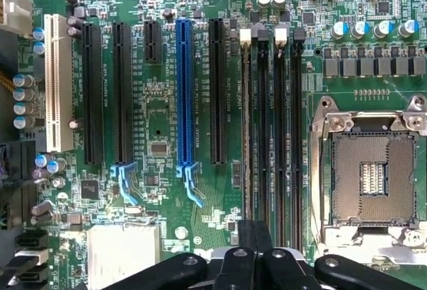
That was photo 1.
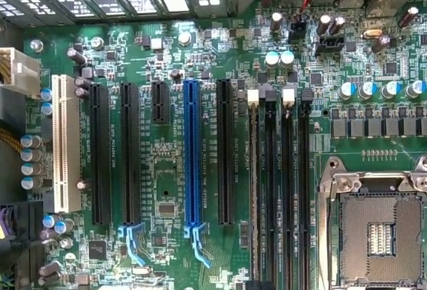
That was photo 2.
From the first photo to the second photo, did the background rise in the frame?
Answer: no
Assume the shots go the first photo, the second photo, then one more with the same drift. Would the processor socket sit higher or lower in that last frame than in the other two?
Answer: lower
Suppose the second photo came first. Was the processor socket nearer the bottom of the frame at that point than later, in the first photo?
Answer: yes
